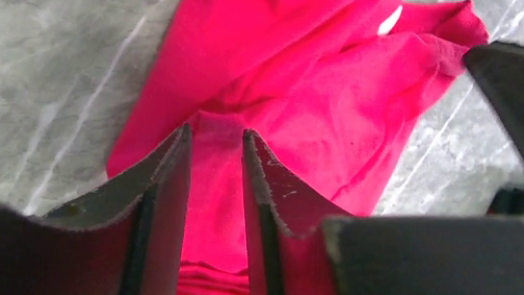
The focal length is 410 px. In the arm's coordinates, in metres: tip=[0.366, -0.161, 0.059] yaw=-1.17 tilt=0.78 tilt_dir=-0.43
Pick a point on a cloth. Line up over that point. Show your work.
Cloth: pixel (290, 44)
Spot straight below the gripper: (174, 107)
Offset right in the image: about 0.044 m
Offset up in the image: about 0.026 m
Image right, in the arm's axes = (cos(yaw), sin(yaw)) = (cos(-1.17), sin(-1.17)) = (0.390, -0.921)
Image up, in the arm's axes = (-sin(yaw), cos(yaw)) = (0.921, 0.390)
Move = offset right * image right + offset up * image up = 0.044 * (0.390, -0.921) + 0.026 * (0.921, 0.390) = (0.041, -0.030) m
Goal = tip + move = (0.366, -0.161) + (0.041, -0.030) = (0.407, -0.191) m
Length of the move = sqrt(0.041^2 + (-0.030)^2) = 0.051 m
Lined up already (within 0.02 m)? 0.051 >= 0.02, so no
